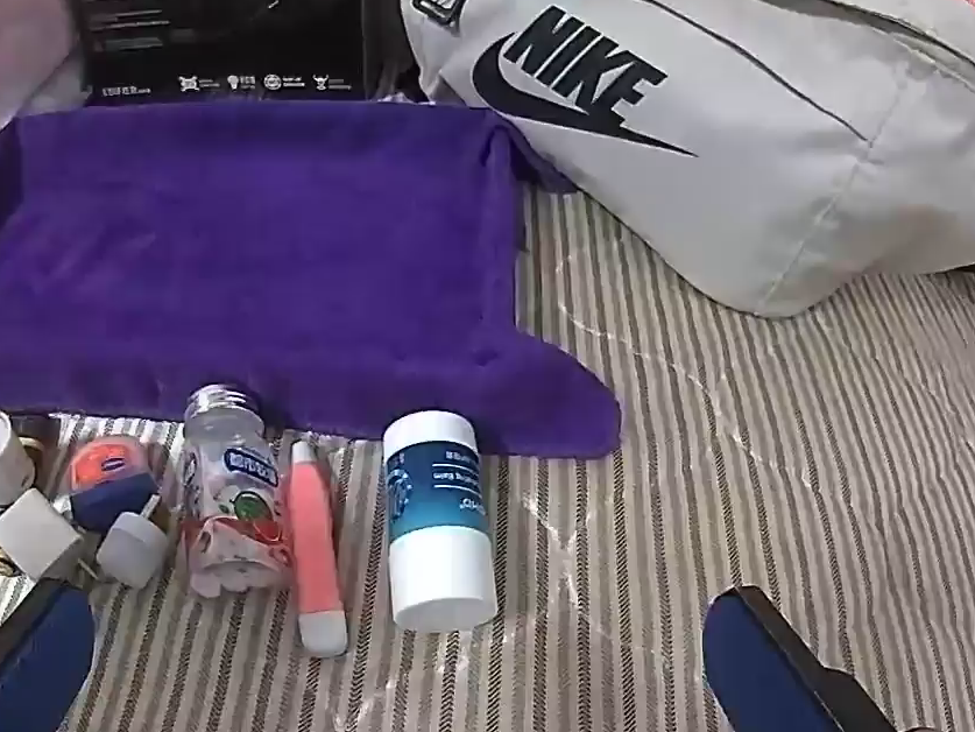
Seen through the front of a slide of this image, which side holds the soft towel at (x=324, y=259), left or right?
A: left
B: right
A: left
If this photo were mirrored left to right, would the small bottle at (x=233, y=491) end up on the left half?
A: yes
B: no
B: no
